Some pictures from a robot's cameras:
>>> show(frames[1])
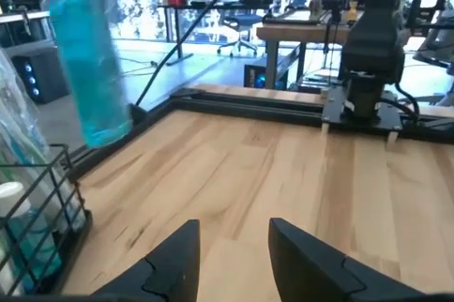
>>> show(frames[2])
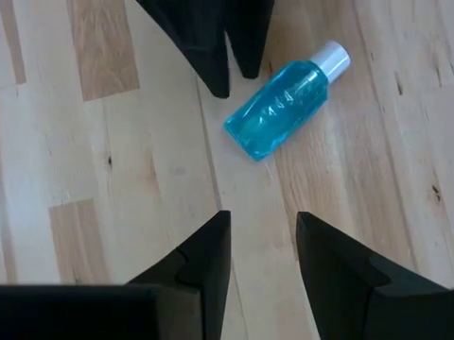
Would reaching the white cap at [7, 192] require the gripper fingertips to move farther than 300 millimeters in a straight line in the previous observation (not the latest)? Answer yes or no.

No

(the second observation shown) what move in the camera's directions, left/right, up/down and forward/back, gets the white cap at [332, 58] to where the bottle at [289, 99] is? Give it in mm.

Left 27 millimeters, down 26 millimeters, forward 1 millimeter

